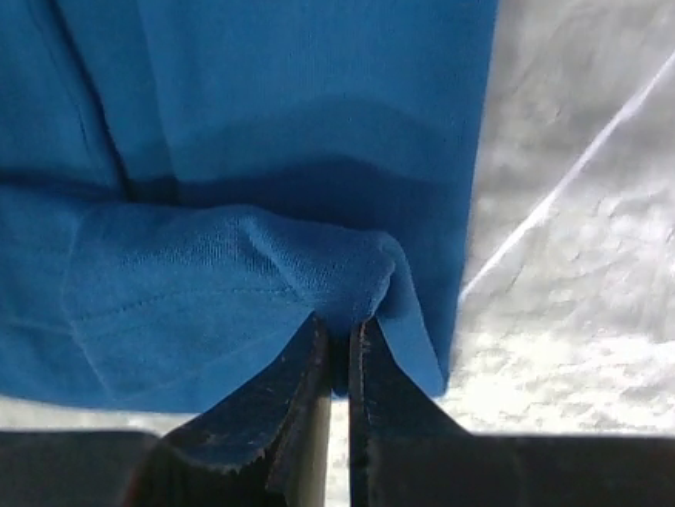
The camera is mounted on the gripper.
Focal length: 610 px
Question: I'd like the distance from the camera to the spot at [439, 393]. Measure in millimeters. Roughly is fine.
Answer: 229

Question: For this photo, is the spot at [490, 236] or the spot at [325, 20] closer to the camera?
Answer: spot at [325, 20]

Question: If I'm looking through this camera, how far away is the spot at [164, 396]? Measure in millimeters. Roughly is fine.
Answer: 203

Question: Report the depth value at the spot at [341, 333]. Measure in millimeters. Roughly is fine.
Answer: 141

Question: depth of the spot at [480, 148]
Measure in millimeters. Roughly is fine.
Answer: 162

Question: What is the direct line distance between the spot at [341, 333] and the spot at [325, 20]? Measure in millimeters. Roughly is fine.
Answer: 73

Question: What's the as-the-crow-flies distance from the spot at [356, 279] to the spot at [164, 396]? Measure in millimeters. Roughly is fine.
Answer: 97

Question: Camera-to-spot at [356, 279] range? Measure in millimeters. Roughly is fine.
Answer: 141

